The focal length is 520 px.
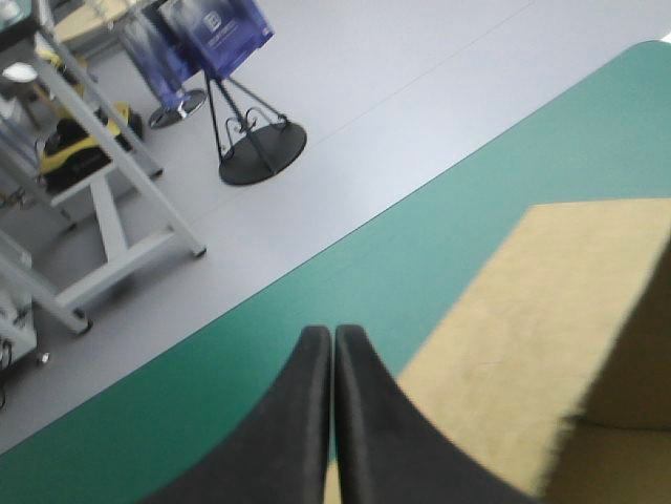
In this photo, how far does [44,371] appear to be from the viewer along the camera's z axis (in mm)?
1879

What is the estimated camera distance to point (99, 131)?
5.379ft

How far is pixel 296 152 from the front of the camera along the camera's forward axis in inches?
90.94

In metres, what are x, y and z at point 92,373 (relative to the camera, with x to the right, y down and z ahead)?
(-0.814, 0.503, 1.786)

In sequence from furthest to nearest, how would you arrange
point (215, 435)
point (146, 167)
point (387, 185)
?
point (146, 167) > point (387, 185) > point (215, 435)

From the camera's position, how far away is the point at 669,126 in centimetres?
60.2

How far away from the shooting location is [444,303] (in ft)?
1.800

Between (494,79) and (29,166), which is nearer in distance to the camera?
(494,79)

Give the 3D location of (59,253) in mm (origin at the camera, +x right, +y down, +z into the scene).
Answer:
(-1279, 130, 2461)

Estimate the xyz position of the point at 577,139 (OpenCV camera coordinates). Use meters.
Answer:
(0.302, -0.107, 0.643)

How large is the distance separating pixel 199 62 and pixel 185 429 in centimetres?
181.6

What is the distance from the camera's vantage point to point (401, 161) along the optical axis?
2.014 metres

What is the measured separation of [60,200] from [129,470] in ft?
8.019

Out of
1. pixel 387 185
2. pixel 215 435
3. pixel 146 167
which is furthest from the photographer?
pixel 146 167

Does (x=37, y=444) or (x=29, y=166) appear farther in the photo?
(x=29, y=166)

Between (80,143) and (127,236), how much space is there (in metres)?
0.919

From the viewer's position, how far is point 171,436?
1.835 ft

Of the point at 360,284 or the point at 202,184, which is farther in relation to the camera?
the point at 202,184

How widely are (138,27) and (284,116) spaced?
76.2cm

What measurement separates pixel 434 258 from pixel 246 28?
176.4 centimetres

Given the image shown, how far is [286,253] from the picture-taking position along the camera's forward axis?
1.867 m

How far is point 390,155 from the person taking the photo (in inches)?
81.08

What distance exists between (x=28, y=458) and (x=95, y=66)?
4.311 metres
